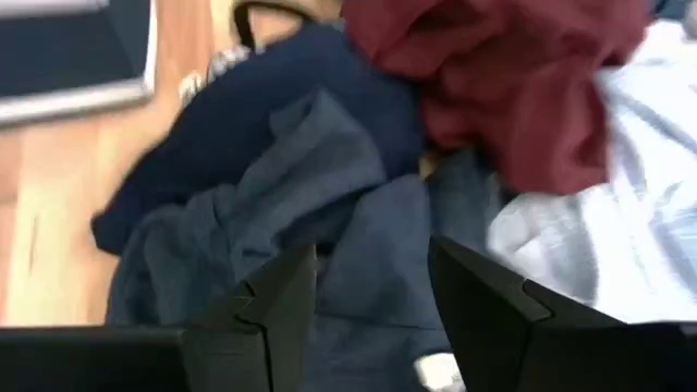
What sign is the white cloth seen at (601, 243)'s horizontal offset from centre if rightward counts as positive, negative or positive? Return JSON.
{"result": "positive"}
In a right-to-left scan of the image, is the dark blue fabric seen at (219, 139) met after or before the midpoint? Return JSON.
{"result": "after"}
